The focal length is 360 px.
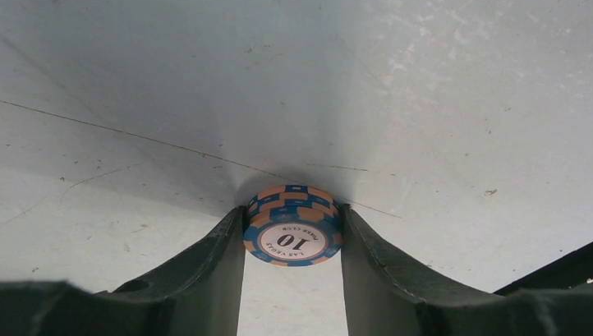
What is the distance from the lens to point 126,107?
0.111 metres

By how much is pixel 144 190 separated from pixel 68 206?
3.8 centimetres

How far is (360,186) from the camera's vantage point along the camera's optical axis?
0.137m

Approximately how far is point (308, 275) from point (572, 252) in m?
0.167

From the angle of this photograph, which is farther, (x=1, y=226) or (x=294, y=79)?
(x=1, y=226)

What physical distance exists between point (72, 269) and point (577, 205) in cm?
24.4

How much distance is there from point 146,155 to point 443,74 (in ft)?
0.331

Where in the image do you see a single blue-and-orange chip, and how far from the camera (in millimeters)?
(292, 225), 121 millimeters

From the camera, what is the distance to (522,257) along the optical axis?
175 millimetres

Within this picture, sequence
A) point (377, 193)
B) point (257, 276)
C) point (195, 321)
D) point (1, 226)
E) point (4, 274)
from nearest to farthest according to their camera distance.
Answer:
point (195, 321) < point (257, 276) < point (377, 193) < point (1, 226) < point (4, 274)

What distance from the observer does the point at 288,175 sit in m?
0.133

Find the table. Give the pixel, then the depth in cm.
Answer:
(439, 104), 10.9 cm

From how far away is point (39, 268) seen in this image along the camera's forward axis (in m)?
0.187

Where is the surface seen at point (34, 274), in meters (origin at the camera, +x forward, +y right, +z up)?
(0.194, -0.145, -0.059)

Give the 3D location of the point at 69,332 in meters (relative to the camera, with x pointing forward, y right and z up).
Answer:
(0.031, -0.021, -0.015)

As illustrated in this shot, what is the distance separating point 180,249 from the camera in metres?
0.172

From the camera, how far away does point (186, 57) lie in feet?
0.325

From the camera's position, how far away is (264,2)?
88mm

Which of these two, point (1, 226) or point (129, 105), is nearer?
point (129, 105)
